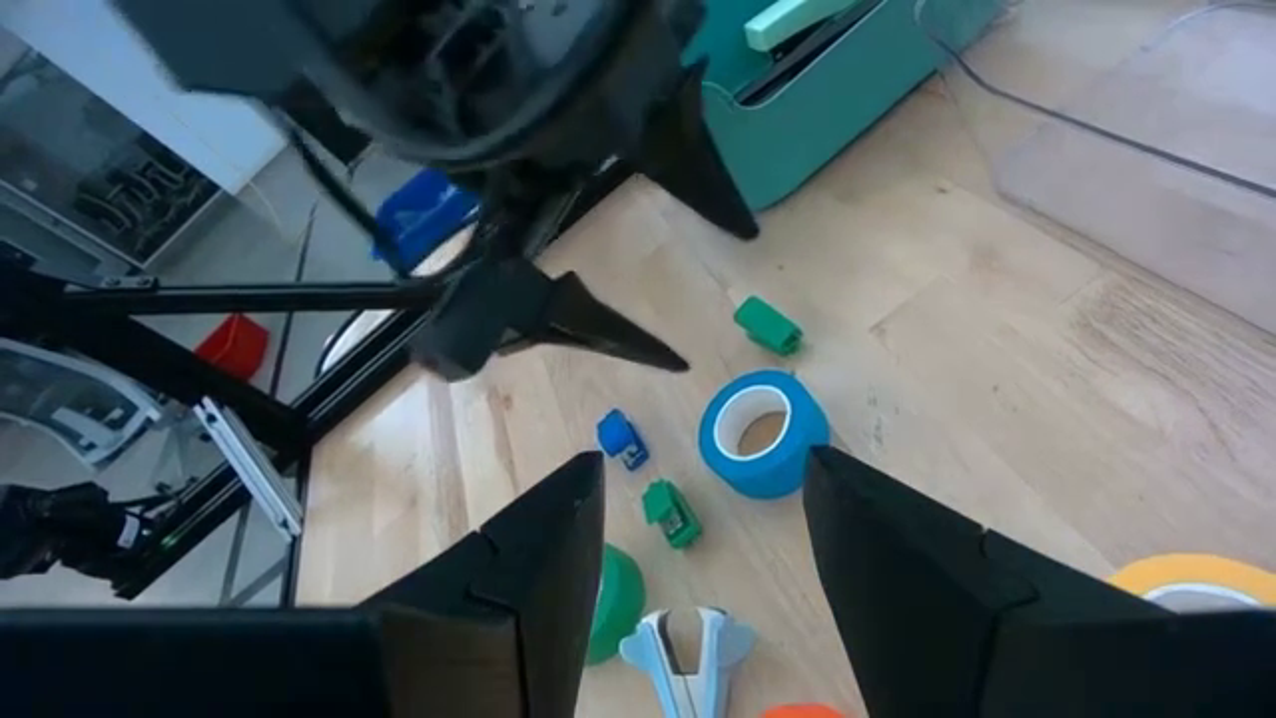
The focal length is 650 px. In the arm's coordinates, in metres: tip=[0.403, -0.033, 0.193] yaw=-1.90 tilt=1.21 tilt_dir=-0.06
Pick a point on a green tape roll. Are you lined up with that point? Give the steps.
Green tape roll: at (623, 591)
Where the gripper would land, going straight down: below the picture
Offset right in the picture ≈ -0.144 m
Offset up in the picture ≈ 0.080 m
Picture right, in the arm's axes = (cos(yaw), sin(yaw)) = (cos(-1.90), sin(-1.90)) = (-0.323, -0.946)
Picture up, in the arm's axes = (-sin(yaw), cos(yaw)) = (0.946, -0.323)
Move = offset right × picture right + offset up × picture up = -0.144 × (-0.323, -0.946) + 0.080 × (0.946, -0.323) = (0.122, 0.110) m
New position = tip + move = (0.403, -0.033) + (0.122, 0.110) = (0.525, 0.077) m
Distance to move = √(0.122² + 0.110²) = 0.164 m
Lined up (within 0.02 m)? 0.164 ≥ 0.02, so no
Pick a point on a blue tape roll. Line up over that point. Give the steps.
Blue tape roll: at (764, 475)
Where the gripper would land, going straight down: below the picture
Offset right in the picture ≈ -0.059 m
Offset up in the picture ≈ 0.113 m
Picture right, in the arm's axes = (cos(yaw), sin(yaw)) = (cos(-1.90), sin(-1.90)) = (-0.323, -0.946)
Picture up, in the arm's axes = (-sin(yaw), cos(yaw)) = (0.946, -0.323)
Move = offset right × picture right + offset up × picture up = -0.059 × (-0.323, -0.946) + 0.113 × (0.946, -0.323) = (0.126, 0.019) m
New position = tip + move = (0.403, -0.033) + (0.126, 0.019) = (0.529, -0.014) m
Distance to move = √(0.126² + 0.019²) = 0.127 m
Lined up to begin with (within 0.02 m)? 0.127 ≥ 0.02, so no
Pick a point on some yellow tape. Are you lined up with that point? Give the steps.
Yellow tape: at (1193, 571)
Where the gripper would land, going straight down: below the picture
Offset right in the picture ≈ 0.075 m
Offset up in the picture ≈ 0.030 m
Picture right, in the arm's axes = (cos(yaw), sin(yaw)) = (cos(-1.90), sin(-1.90)) = (-0.323, -0.946)
Picture up, in the arm's axes = (-sin(yaw), cos(yaw)) = (0.946, -0.323)
Move = offset right × picture right + offset up × picture up = 0.075 × (-0.323, -0.946) + 0.030 × (0.946, -0.323) = (0.004, -0.081) m
New position = tip + move = (0.403, -0.033) + (0.004, -0.081) = (0.407, -0.114) m
Distance to move = √(0.004² + (-0.081)²) = 0.081 m
Lined up (within 0.02 m)? 0.081 ≥ 0.02, so no
